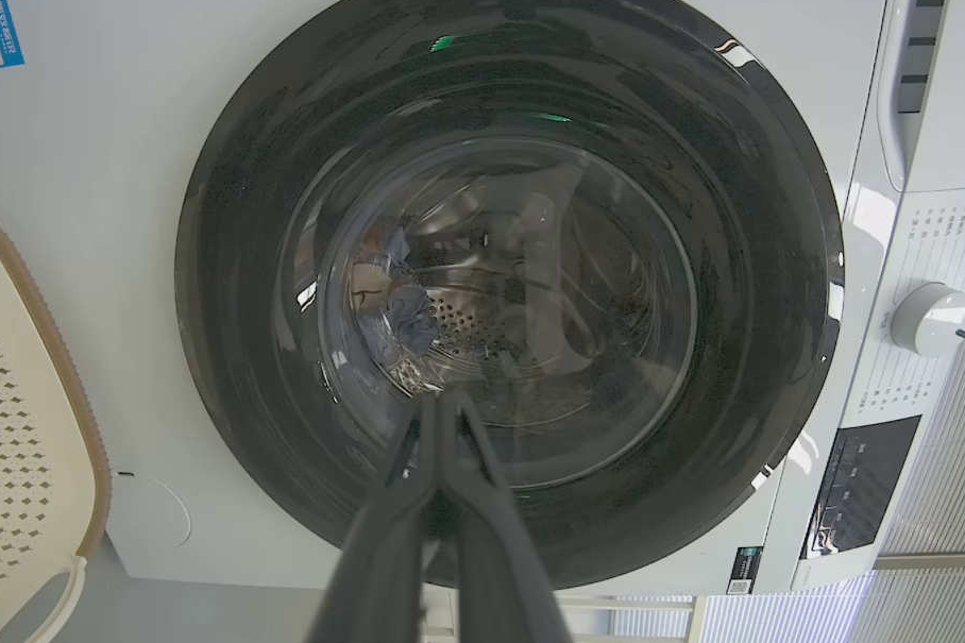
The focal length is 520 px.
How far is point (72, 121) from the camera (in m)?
0.362
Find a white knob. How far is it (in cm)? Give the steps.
Location: (931, 318)
Opposite edges: (917, 354), (945, 284)
Apparent size = sqrt((945 - 917)**2 + (354 - 284)**2) = 75 px
True size ~ 5.0 cm
Distance from the camera = focal length * true size / apparent size = 520 * 5.0 / 75 = 34.7 cm
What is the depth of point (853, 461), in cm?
40.0
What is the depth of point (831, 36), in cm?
28.4
